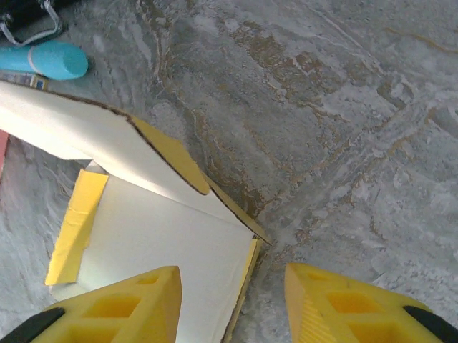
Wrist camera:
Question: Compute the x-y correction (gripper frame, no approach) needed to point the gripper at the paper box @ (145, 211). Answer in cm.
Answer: left: 8.9 centimetres; down: 9.1 centimetres

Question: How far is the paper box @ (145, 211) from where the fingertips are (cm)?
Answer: 22.1 centimetres

